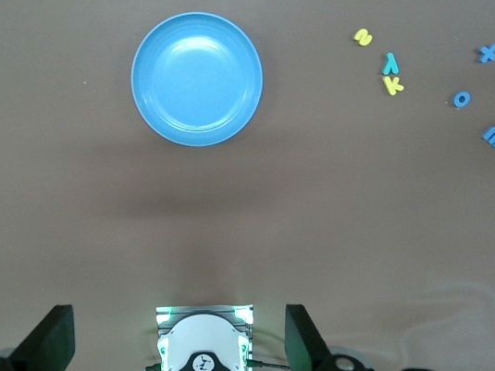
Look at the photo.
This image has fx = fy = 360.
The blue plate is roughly 19.6 centimeters across.
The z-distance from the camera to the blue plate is 54.9 centimeters.
